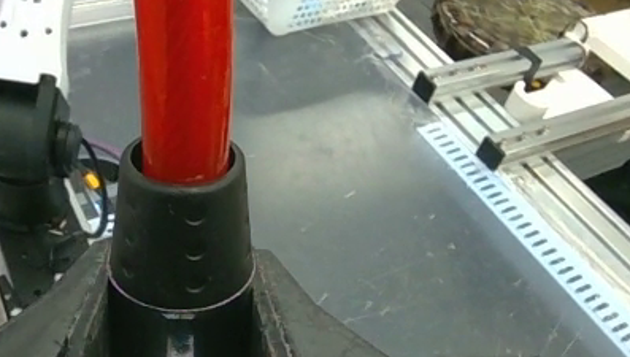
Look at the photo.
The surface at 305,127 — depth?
74.4 cm
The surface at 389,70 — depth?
84.9 cm
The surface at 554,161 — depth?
80.4 cm
